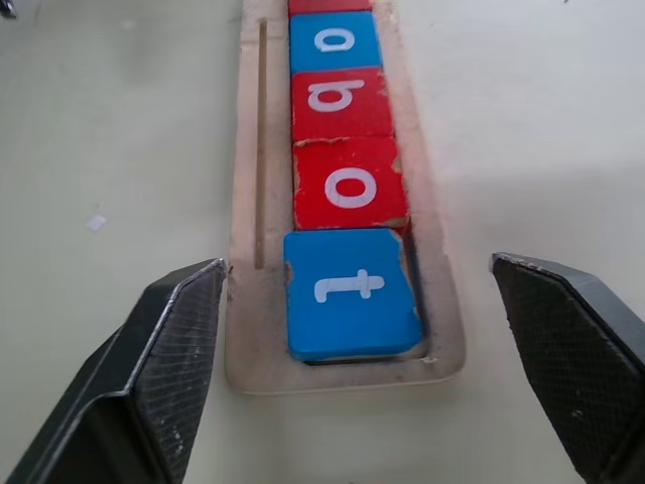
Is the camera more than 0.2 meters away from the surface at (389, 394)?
No.
